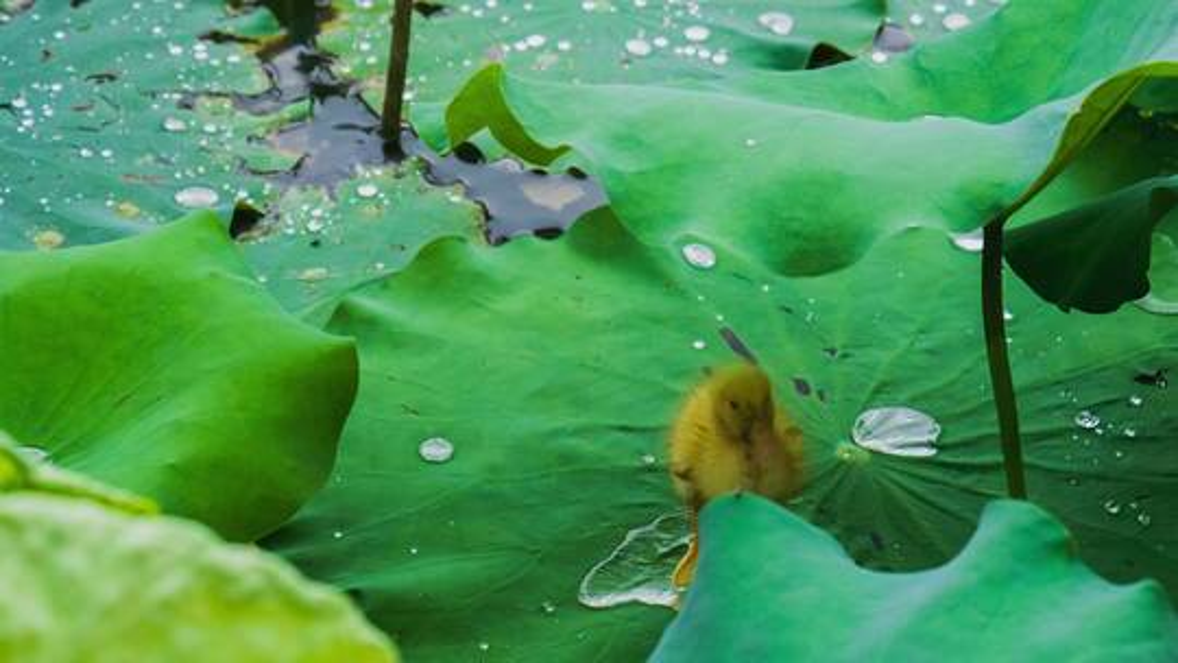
> What depth would a depth sensor at the camera report for the duckling at <731, 448>? Roughly is fine.
5 feet.
> Measured side to side, is the duckling at <731, 448> larger than 0.13 feet?
Yes.
